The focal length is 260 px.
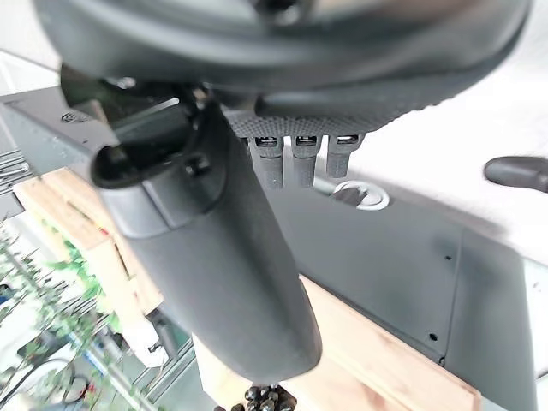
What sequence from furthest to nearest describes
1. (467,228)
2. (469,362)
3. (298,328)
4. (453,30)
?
1. (467,228)
2. (469,362)
3. (298,328)
4. (453,30)

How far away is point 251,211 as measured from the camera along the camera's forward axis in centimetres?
7.1

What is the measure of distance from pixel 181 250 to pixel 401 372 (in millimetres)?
391

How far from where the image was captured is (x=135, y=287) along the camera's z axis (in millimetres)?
740

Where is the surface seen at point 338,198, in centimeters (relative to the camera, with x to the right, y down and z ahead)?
(15.9, -3.2, 63.0)

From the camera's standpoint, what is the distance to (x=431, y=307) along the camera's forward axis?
419 mm

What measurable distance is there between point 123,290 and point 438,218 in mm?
822

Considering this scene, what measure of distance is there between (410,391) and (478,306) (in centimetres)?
20.7

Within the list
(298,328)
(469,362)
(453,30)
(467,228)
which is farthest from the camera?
(467,228)

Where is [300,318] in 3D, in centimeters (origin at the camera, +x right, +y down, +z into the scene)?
(1.0, 4.0, 9.5)

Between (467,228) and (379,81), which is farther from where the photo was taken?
(467,228)

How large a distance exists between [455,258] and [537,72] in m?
0.34

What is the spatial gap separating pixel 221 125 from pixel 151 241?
3.2 centimetres

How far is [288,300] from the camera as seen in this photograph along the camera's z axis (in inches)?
3.48

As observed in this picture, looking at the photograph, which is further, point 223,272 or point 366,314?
point 366,314

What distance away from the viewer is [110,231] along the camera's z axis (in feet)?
2.20

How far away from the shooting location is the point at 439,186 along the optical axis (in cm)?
58.1

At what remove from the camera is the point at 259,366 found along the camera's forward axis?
8.9cm

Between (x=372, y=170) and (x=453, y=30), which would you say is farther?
(x=372, y=170)

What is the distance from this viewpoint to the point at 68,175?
0.78 metres

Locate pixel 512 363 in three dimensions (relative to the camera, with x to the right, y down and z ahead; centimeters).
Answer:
(34.4, 22.1, 36.5)

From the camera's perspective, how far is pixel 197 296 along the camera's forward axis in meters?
0.07

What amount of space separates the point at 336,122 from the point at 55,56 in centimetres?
159.2
